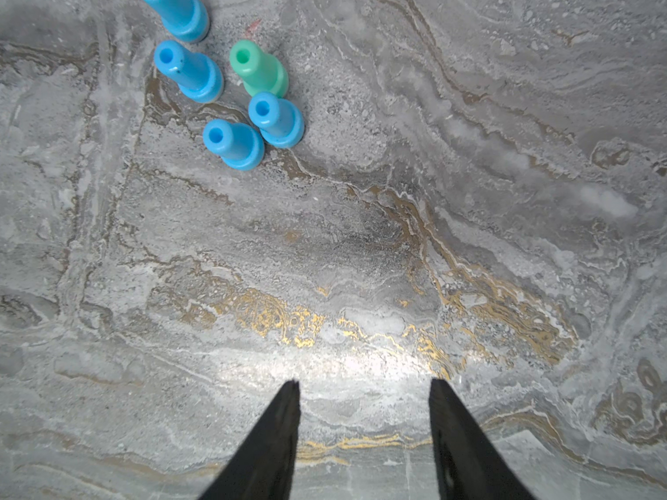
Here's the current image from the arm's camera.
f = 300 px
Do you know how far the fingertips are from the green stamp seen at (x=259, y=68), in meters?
Roughly 0.157 meters.

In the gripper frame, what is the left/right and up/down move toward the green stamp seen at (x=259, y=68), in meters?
Left 0.059 meters; up 0.089 meters.

